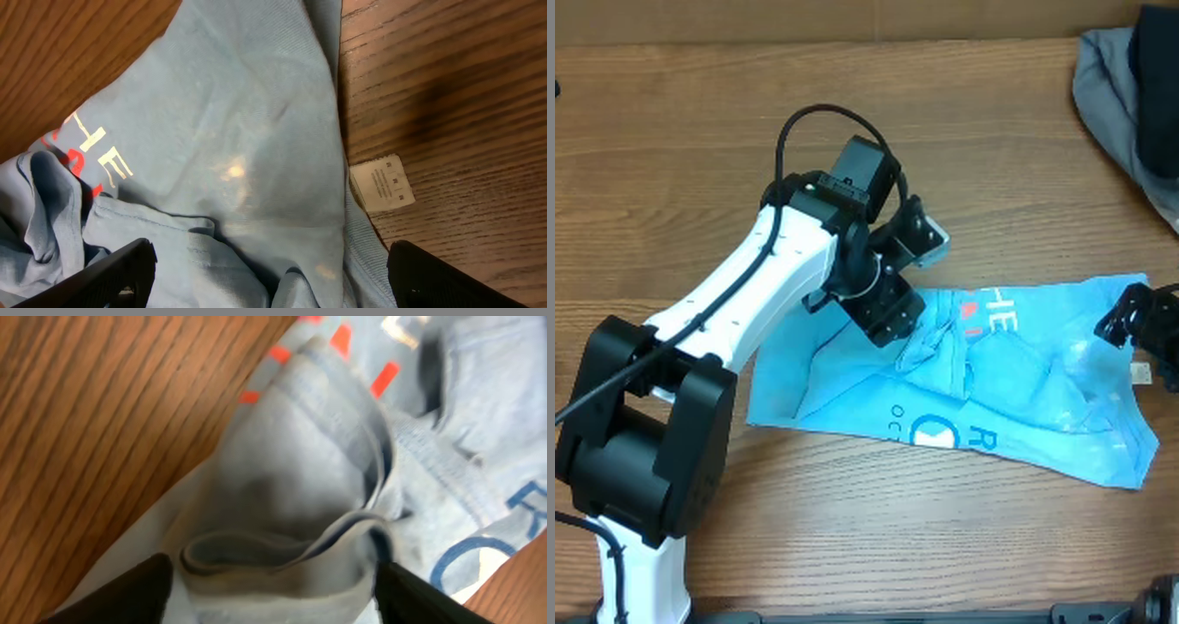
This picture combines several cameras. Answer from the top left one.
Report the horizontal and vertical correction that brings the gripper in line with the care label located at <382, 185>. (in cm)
5.5 right, 0.0 up

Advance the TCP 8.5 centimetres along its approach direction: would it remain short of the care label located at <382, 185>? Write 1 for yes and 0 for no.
0

